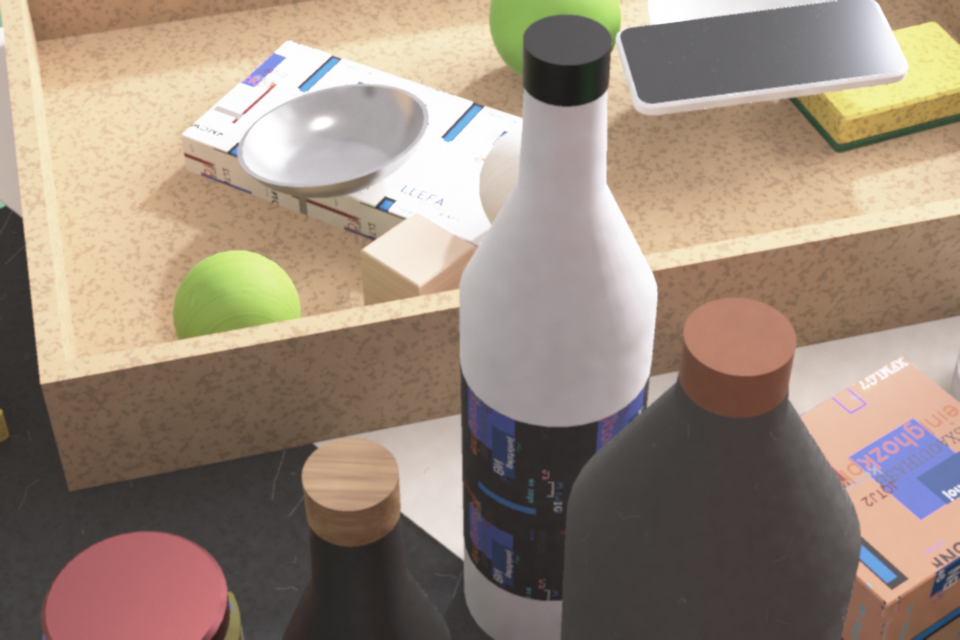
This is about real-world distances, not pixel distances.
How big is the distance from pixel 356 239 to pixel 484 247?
0.33 meters

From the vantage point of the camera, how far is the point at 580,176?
587 mm

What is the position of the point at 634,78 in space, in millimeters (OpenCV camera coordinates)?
(88, -138, 957)

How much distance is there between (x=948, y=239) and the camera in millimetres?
858

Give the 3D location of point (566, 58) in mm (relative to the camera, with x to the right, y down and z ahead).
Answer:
(29, -87, 556)

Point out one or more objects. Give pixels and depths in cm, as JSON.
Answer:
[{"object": "bottle", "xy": [547, 336], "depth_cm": 61.4}, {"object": "bowl", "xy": [334, 140], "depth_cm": 95.9}]

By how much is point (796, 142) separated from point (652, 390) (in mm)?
227

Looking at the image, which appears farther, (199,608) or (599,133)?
(199,608)

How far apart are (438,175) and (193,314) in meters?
0.18

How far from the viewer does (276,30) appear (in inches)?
43.11

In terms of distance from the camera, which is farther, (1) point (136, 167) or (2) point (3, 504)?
(1) point (136, 167)

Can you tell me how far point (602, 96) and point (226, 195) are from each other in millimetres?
443

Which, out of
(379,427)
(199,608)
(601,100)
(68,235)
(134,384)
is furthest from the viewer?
(68,235)

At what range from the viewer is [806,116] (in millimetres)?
1021

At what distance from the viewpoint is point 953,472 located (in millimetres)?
707

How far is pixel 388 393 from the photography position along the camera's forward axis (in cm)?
82.7

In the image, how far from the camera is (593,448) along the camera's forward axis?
2.146ft

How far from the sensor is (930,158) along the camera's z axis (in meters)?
0.99
